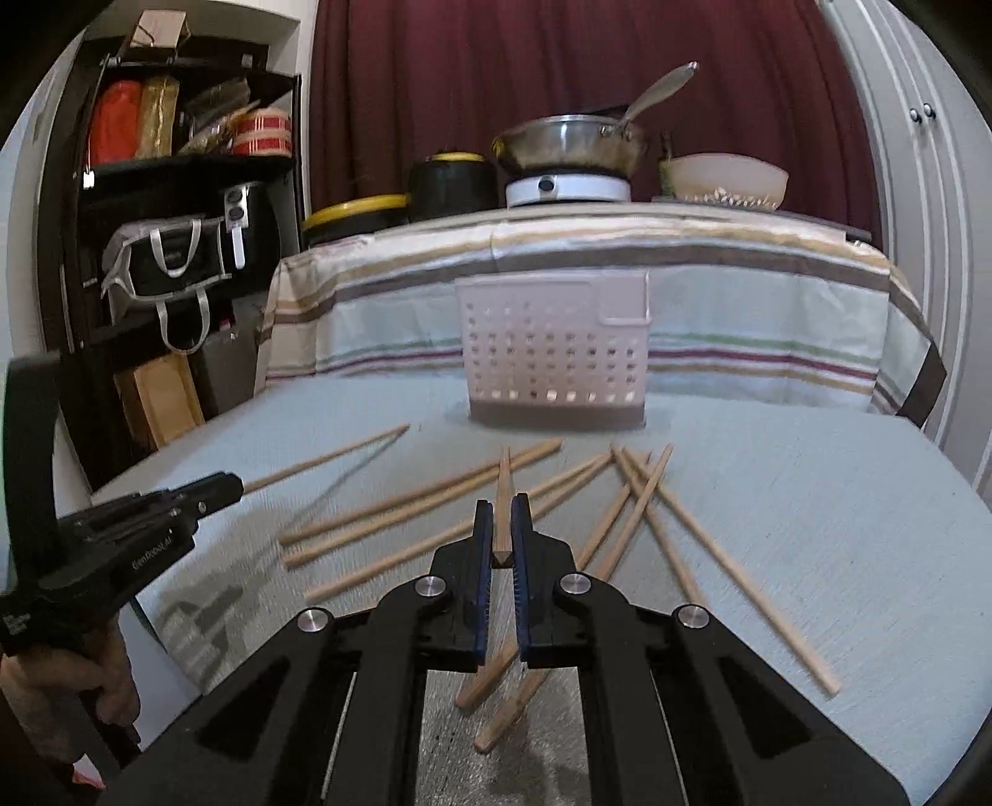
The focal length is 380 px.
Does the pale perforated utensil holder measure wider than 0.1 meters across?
yes
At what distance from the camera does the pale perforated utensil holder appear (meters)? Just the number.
0.341
